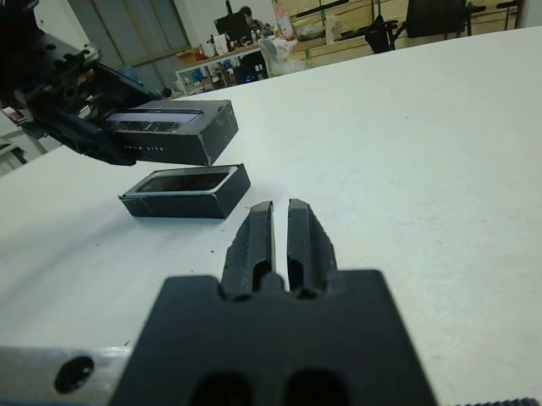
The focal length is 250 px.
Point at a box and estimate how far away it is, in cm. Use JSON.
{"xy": [187, 192], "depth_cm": 19.2}
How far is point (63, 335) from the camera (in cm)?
13.9
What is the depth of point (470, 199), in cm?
14.4
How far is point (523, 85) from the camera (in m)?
0.24
